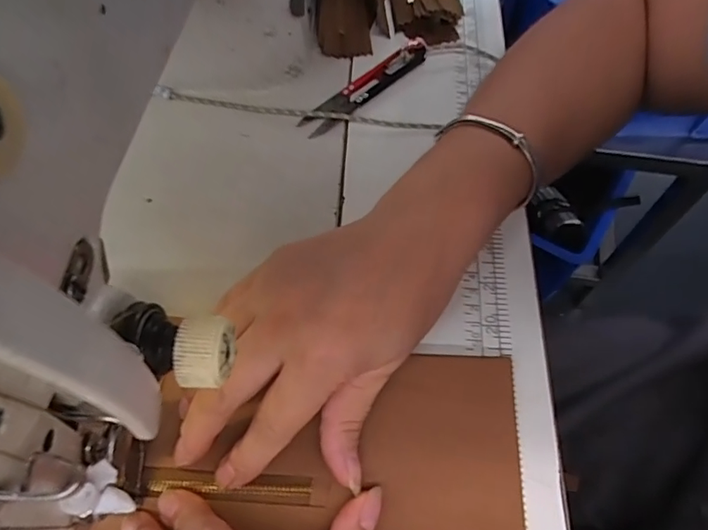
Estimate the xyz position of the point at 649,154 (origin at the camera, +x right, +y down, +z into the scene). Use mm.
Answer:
(376, -140, 645)

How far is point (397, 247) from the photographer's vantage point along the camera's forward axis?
0.225m

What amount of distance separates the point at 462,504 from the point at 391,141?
0.718ft

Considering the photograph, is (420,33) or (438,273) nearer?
(438,273)

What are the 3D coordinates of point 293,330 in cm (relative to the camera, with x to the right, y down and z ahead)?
(-2.4, 2.6, 20.1)

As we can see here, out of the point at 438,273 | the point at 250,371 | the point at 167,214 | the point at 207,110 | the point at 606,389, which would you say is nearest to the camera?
the point at 250,371

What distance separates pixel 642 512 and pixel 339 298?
1.096ft

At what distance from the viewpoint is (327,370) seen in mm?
201

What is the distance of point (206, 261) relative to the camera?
0.299 meters

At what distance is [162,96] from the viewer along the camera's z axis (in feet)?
1.158

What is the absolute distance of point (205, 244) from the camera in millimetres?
304

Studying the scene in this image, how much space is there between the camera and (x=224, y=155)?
33.3 cm

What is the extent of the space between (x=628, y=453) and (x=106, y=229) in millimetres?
403

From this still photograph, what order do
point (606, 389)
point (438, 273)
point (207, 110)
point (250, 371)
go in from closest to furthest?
1. point (250, 371)
2. point (438, 273)
3. point (207, 110)
4. point (606, 389)

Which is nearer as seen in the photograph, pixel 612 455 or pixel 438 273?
pixel 438 273

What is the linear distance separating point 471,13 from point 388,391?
0.300 m

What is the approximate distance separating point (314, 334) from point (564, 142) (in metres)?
0.180

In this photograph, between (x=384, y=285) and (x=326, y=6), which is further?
(x=326, y=6)

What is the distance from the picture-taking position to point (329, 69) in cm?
36.8

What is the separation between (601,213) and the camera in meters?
0.769

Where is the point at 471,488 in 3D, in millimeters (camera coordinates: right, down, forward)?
(54, 102, 231)

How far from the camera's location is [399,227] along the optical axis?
22.9 centimetres

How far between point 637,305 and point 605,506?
3.001ft
